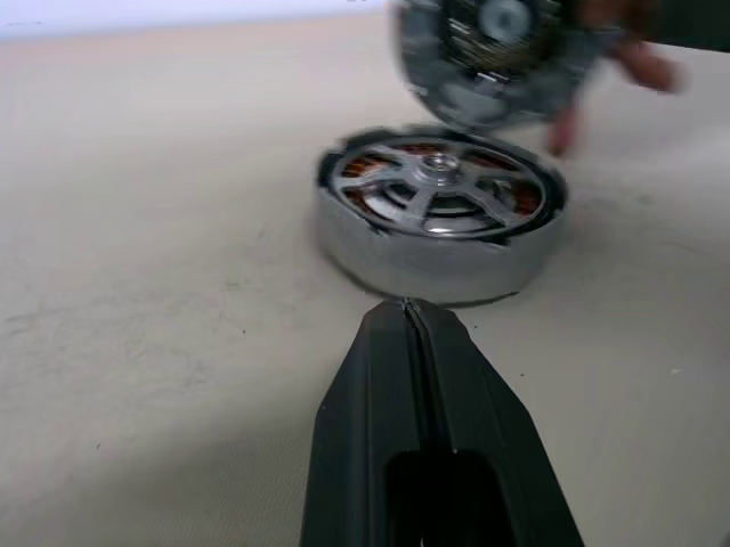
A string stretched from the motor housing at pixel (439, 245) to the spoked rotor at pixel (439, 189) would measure 2.7 cm.
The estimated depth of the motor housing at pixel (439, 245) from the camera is 14.4 cm.
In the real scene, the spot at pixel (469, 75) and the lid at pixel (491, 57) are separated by 0.9 cm, point to point.
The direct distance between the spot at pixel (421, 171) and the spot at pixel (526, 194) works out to 3.9 cm.
